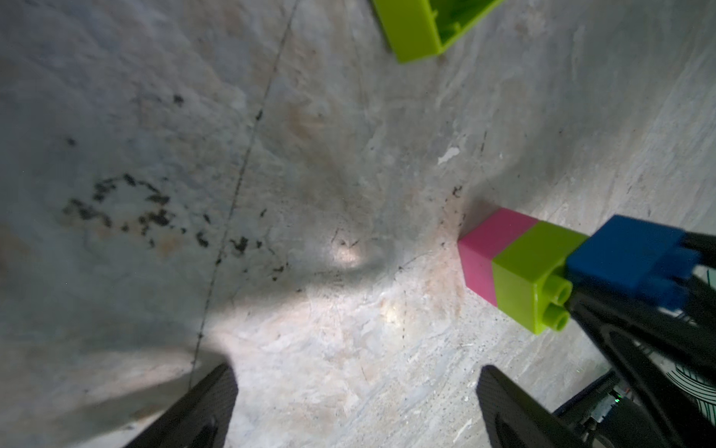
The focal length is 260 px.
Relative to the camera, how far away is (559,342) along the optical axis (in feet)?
0.748

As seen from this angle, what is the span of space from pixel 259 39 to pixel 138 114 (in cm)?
3.5

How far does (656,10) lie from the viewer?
0.135 metres

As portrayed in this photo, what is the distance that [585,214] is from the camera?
0.564ft

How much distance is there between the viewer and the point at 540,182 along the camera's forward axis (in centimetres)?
14.0

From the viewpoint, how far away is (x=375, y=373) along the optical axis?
132 mm

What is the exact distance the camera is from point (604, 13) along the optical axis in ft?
0.391

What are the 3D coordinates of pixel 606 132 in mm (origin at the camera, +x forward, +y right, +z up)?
(152, 146, 50)

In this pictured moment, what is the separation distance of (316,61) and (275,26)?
0.013 m

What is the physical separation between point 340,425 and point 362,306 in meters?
0.069

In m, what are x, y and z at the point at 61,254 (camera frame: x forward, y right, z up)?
(0.064, -0.075, -0.007)

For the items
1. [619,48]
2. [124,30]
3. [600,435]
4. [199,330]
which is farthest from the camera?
[600,435]

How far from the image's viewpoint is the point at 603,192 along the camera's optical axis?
0.568 feet

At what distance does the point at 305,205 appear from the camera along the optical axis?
8.8cm

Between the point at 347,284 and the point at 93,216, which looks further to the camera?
the point at 347,284

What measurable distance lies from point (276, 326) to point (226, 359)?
0.066 feet

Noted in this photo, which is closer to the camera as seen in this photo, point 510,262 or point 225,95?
point 225,95
